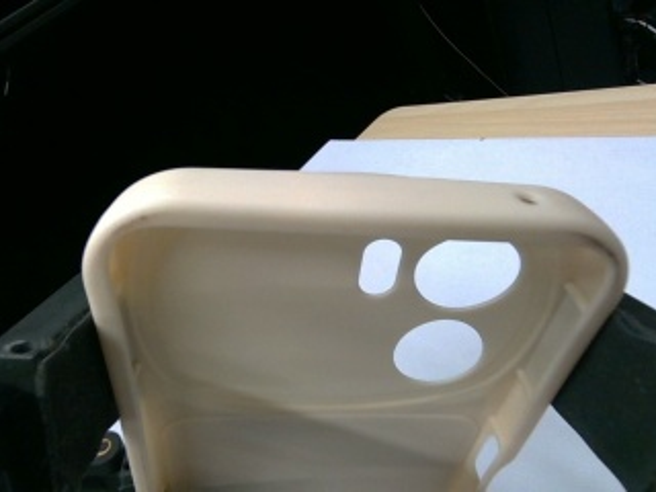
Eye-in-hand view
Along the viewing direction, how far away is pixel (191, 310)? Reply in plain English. Close to 7.5 cm.
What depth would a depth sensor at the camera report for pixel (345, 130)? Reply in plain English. The camera is 122.9 cm from pixel (345, 130).
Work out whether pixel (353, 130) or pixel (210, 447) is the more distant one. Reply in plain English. That's pixel (353, 130).
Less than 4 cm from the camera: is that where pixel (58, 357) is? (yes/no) No
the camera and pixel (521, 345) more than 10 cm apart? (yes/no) No
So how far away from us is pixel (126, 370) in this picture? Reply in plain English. Maybe 7.4 cm.
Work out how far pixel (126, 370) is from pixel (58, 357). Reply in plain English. About 1.5 cm, straight-line.
